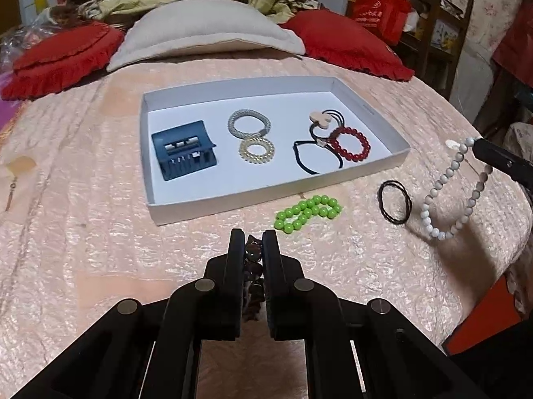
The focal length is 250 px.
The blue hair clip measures 2.5 in across.
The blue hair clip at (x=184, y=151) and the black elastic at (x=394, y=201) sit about 9.9 in from each other.
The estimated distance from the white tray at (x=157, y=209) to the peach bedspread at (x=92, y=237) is 3.2 in.
